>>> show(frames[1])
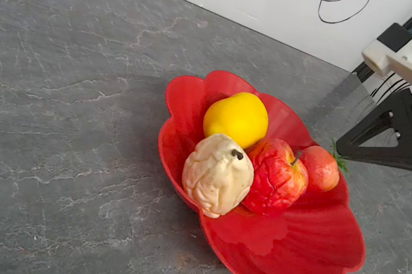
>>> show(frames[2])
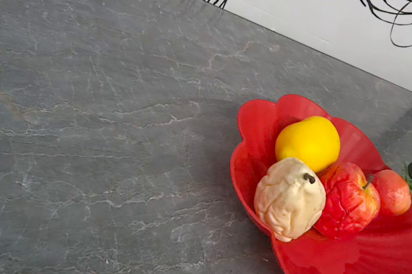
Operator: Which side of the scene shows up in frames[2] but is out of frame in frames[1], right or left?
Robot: left
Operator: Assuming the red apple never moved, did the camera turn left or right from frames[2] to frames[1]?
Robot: right
